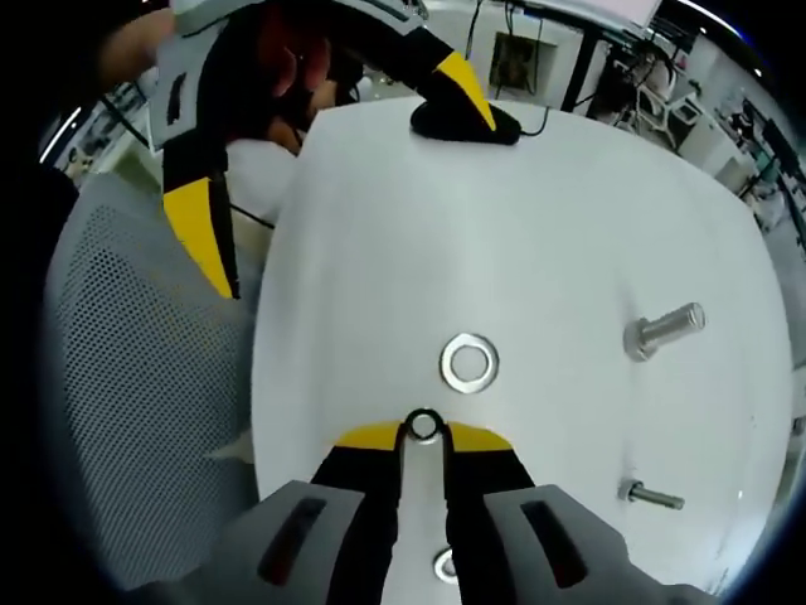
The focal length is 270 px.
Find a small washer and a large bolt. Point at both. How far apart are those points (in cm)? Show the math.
Small washer: at (460, 340), depth ≈ 16.0 cm
Large bolt: at (639, 330), depth ≈ 14.1 cm
Offset across the image ≈ 13.5 cm
Depth offset = 16.0 - 14.1 = 1.9 cm
Straight-line distance = sqrt(offset across the image^2 + depth offset^2) = sqrt(13.5^2 + 1.9^2) = 13.6 cm
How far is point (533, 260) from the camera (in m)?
0.177
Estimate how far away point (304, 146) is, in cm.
23.4
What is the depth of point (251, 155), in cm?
55.5
